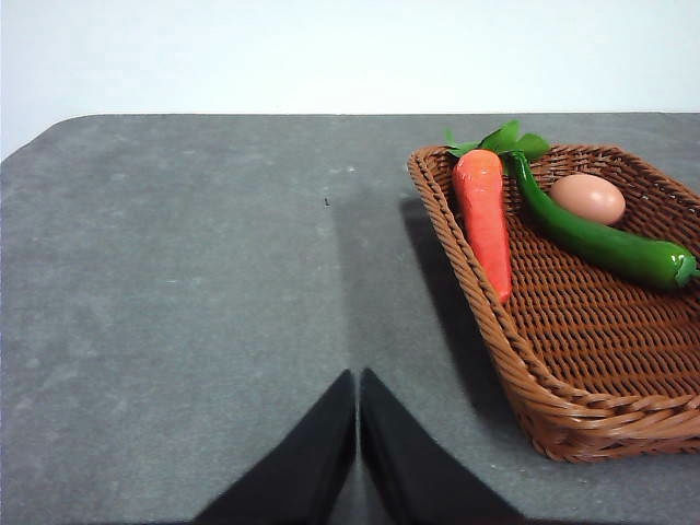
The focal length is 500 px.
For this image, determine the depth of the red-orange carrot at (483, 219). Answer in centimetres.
~34.9cm

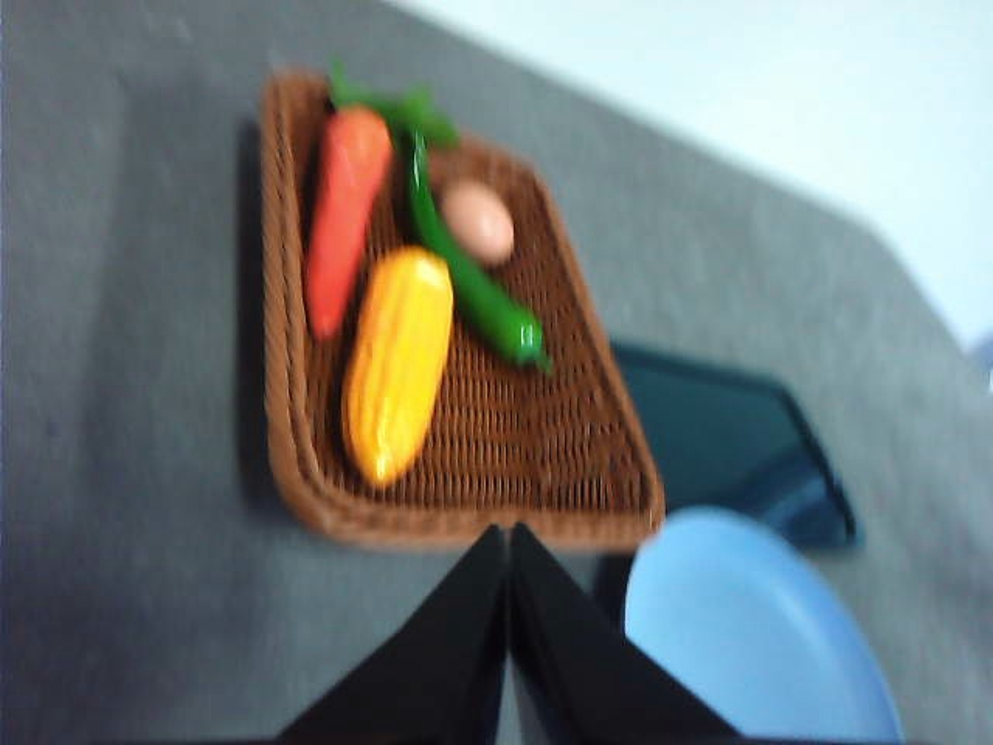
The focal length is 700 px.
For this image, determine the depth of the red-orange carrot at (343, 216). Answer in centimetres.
~37.4cm

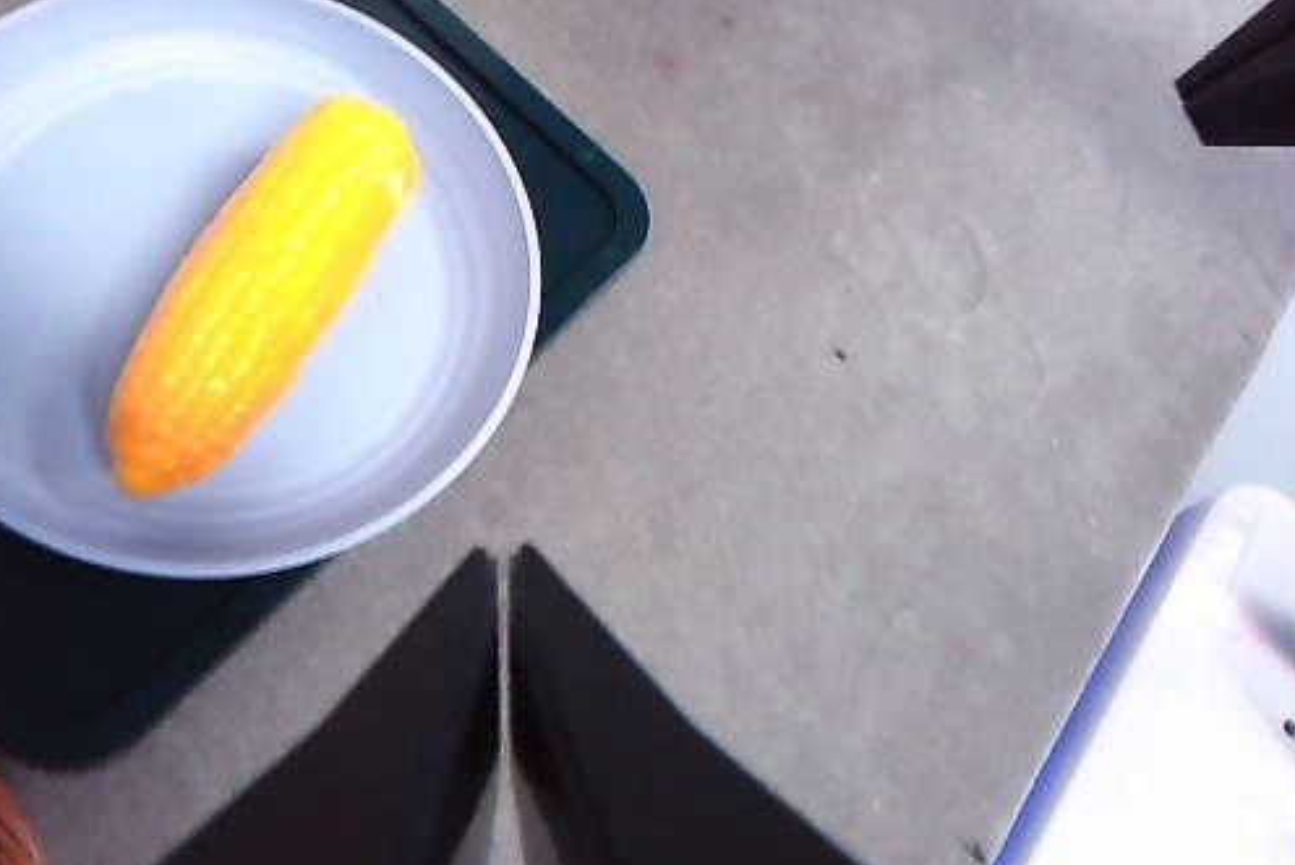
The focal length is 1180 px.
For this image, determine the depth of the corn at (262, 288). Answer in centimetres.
~34.2cm

